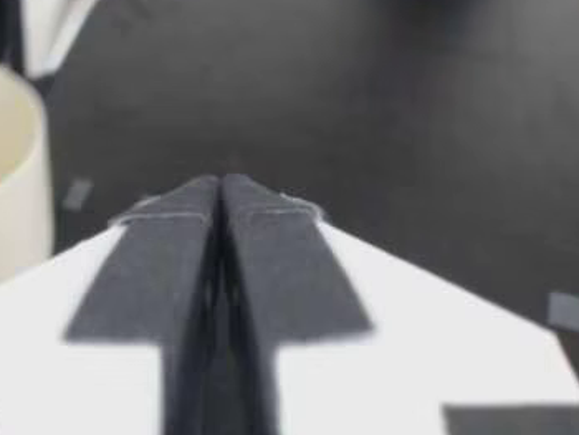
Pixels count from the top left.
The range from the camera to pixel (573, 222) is 21.4in.
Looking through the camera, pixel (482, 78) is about 23.3in away.
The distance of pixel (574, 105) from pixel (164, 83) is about 8.9in.
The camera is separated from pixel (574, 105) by 23.0in.
